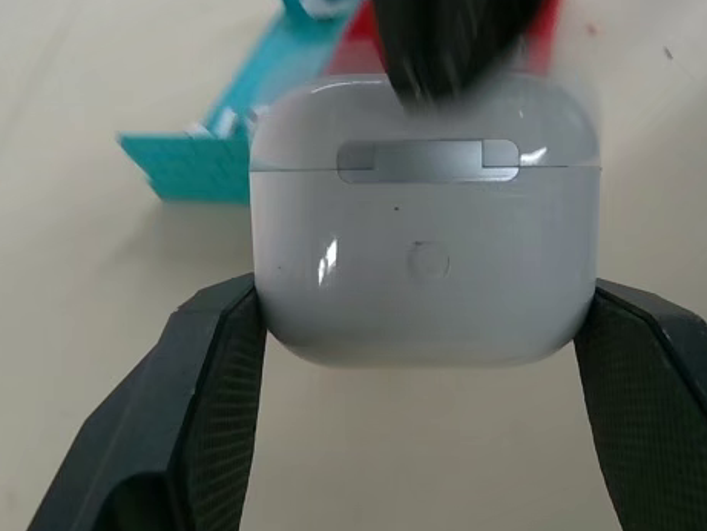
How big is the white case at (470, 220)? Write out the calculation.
Actual span ≈ 5.2 cm
Edge pixels: (252, 224), (599, 218)
Span in pixels = √((599 − 252)² + (224 − 218)²) = 347 px
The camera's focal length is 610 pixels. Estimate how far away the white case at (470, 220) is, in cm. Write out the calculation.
Depth = focal length × actual span / span in pixels = 610 × 5.2 / 347 = 9.1 cm
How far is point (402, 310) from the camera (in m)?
0.088
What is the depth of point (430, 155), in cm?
8.5
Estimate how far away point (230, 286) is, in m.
0.095
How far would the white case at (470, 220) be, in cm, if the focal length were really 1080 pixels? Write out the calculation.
Depth = focal length × actual span / span in pixels = 1080 × 5.2 / 347 = 16.2 cm
